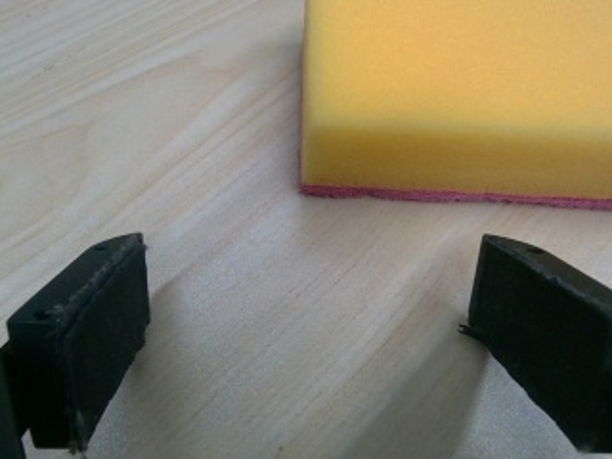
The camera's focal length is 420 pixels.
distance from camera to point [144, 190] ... 4.7 inches.
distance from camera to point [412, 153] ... 4.2 inches.
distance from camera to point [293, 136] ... 5.2 inches.
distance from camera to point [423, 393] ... 3.9 inches.
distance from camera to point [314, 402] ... 3.7 inches.
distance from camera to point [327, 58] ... 4.4 inches.
